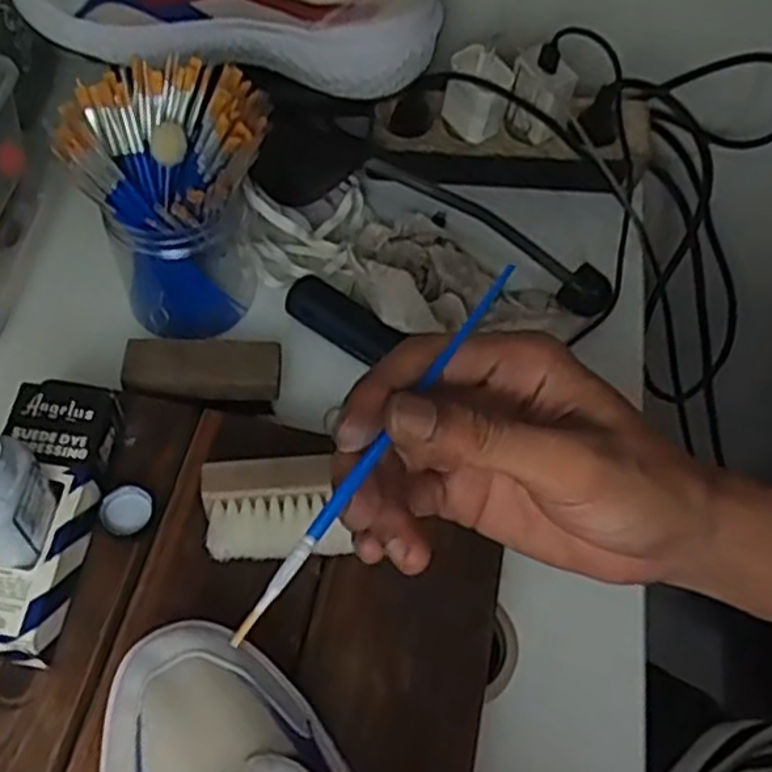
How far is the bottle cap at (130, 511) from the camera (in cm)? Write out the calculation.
Edge pixels: (99, 511), (154, 511)
Actual size ~ 2.9 cm
Size in the image = 154 - 99 = 55 px
Focal length ~ 830 px
Distance = focal length * actual size / size in the image = 830 * 2.9 / 55 = 43.8 cm
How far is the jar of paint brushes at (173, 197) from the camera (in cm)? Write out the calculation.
Edge pixels: (169, 59), (169, 339)
Actual size ~ 17.6 cm
Size in the image = 339 - 59 = 280 px
Distance = focal length * actual size / size in the image = 830 * 17.6 / 280 = 52.2 cm
